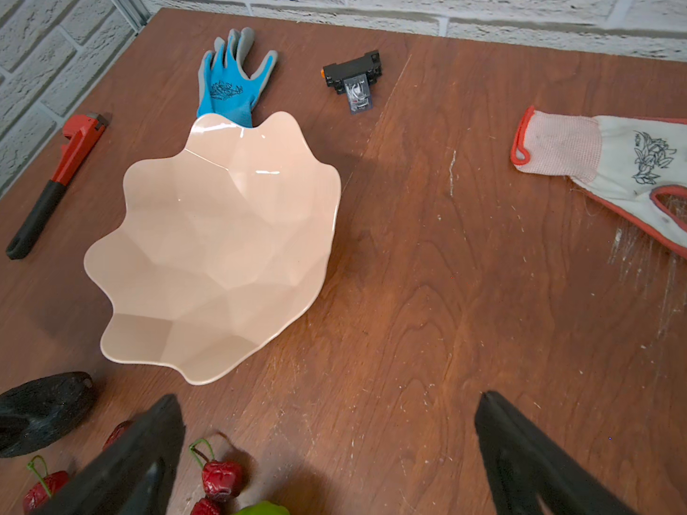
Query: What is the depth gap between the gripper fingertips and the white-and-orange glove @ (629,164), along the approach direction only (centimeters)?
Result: 20.8cm.
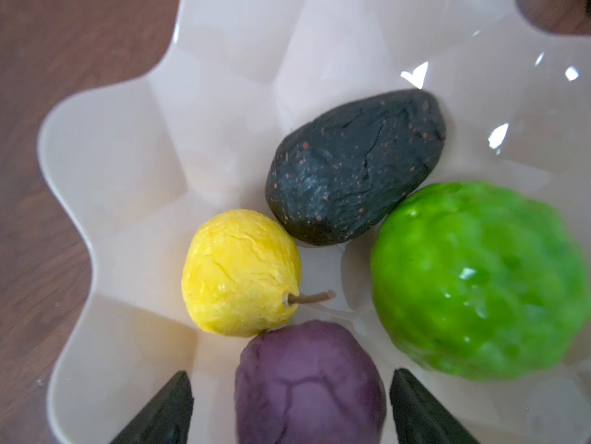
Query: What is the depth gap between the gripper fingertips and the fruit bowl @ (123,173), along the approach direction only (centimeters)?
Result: 5.4cm.
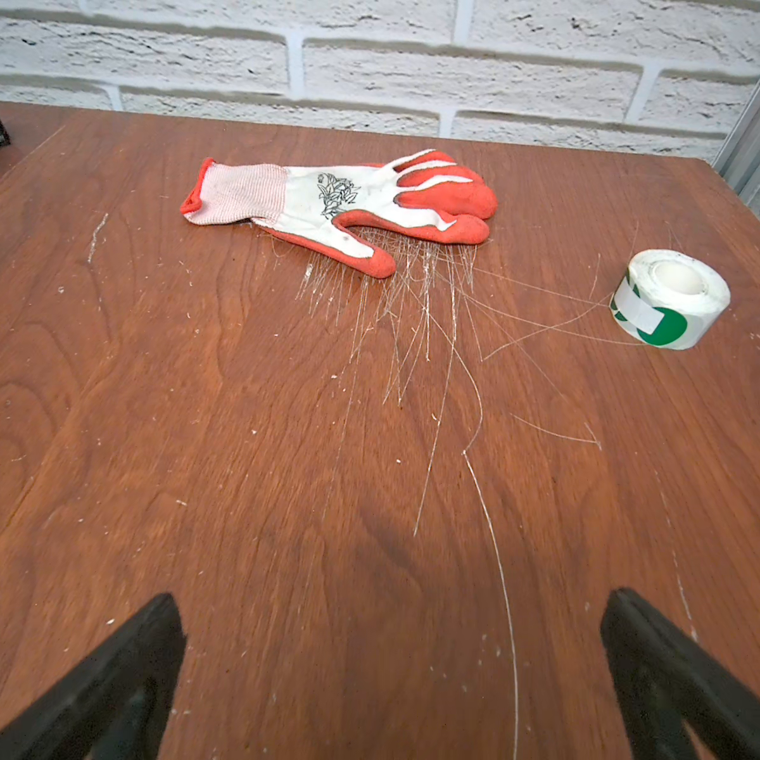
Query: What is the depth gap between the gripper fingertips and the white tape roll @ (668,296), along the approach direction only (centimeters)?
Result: 16.4cm.
